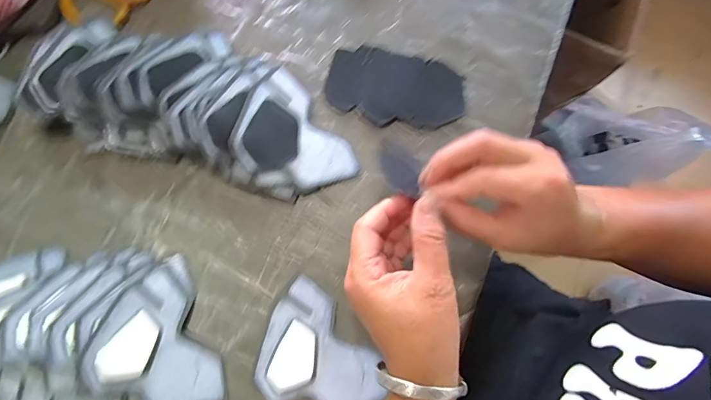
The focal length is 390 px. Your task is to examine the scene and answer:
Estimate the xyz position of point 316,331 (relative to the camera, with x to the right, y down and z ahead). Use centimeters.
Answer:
(-3.6, 11.7, 34.8)

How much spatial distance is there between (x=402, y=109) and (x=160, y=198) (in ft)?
0.84

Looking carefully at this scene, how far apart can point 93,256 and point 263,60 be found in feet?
0.84

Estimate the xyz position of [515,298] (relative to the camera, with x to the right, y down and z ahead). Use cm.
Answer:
(16.4, 10.1, 41.8)

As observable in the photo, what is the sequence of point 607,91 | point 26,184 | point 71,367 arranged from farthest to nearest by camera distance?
point 607,91 > point 26,184 > point 71,367

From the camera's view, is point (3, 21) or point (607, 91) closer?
point (3, 21)

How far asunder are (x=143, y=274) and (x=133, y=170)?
10.6 centimetres

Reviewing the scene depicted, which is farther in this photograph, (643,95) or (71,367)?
(643,95)

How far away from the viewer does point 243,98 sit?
13.91 inches

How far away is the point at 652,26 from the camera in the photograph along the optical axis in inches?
54.34

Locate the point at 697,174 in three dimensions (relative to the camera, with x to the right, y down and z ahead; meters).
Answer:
(1.338, -0.105, 1.622)

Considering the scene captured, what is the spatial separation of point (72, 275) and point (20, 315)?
49mm

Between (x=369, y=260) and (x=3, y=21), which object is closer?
(x=369, y=260)

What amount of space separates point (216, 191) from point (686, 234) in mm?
390

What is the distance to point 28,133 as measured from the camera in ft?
1.21

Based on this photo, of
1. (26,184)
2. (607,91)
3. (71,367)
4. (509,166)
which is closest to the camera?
(509,166)

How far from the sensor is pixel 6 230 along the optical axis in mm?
354

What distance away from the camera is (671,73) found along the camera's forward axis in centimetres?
146.9

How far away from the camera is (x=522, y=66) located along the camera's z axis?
41.0 cm

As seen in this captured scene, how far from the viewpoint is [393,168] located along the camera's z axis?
32.8 cm

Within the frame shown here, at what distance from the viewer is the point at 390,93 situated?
1.274 feet

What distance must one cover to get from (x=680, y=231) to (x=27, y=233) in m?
0.56

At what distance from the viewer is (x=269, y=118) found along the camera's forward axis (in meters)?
0.36
